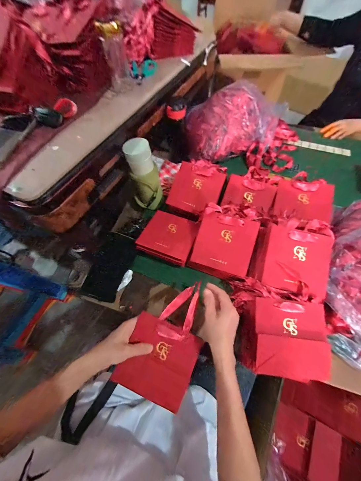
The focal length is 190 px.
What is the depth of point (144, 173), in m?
0.535
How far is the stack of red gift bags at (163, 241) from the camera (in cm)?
54.5
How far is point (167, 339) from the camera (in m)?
0.390
